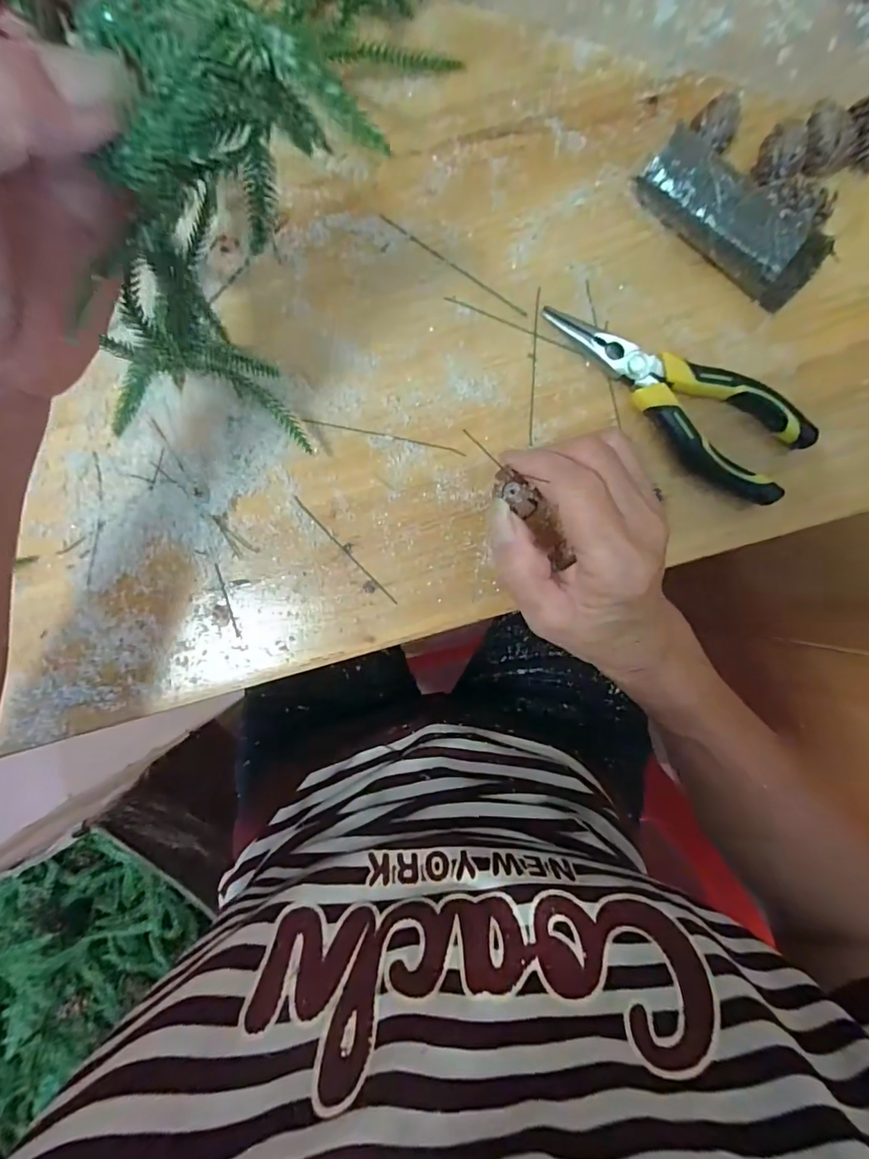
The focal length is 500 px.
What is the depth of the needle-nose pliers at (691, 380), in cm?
28.0
